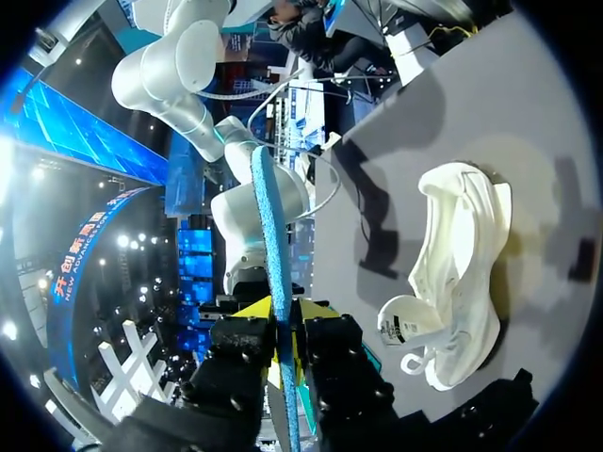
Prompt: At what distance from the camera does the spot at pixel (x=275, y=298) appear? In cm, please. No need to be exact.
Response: That's 9 centimetres.

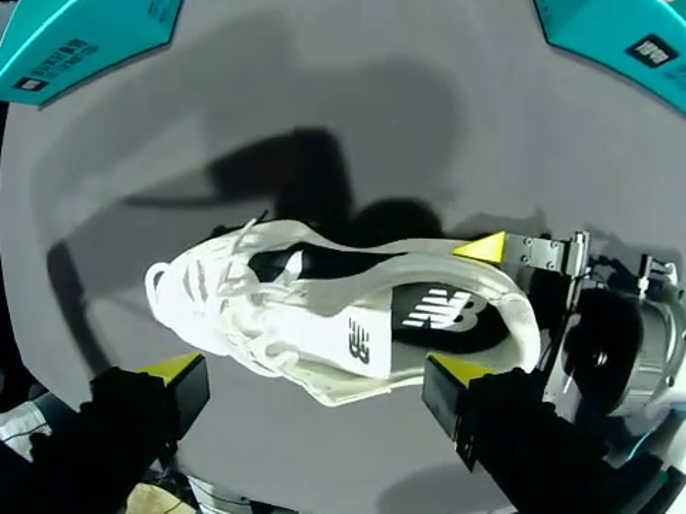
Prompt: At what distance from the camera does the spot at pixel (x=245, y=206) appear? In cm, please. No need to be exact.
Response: That's 26 centimetres.

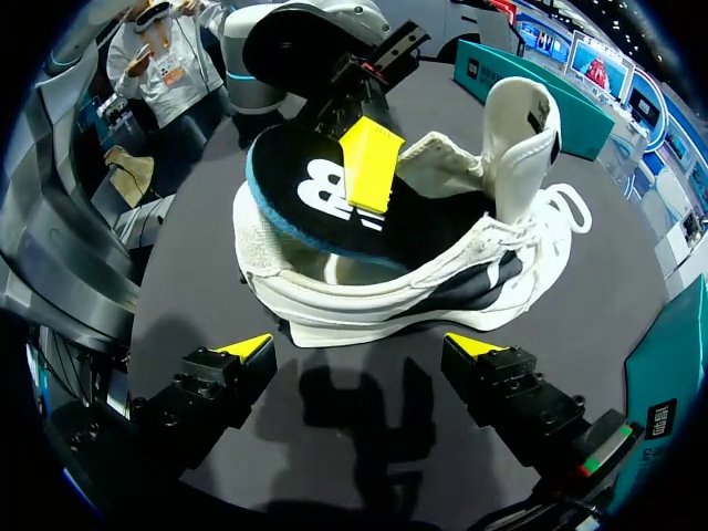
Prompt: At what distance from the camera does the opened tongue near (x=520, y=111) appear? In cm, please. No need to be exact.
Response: That's 8 centimetres.

